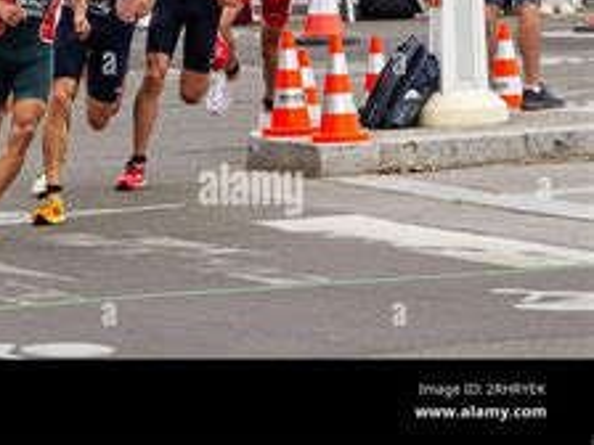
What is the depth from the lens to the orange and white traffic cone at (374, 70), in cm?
1882.8
